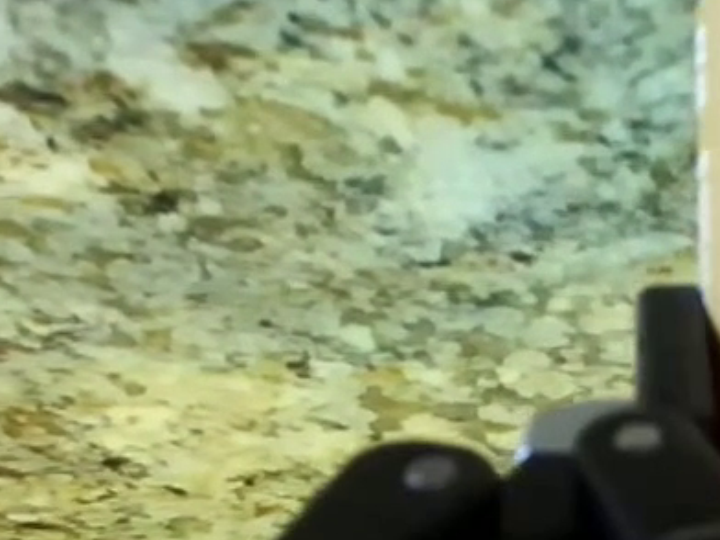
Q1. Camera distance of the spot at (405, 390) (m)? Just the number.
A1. 0.319

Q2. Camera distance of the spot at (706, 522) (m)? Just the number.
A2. 0.104

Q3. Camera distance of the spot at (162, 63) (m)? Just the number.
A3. 0.210

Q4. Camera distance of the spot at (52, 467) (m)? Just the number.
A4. 0.384

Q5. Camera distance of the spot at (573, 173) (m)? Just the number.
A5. 0.227

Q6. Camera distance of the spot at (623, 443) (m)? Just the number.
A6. 0.121

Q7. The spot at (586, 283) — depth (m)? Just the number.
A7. 0.264

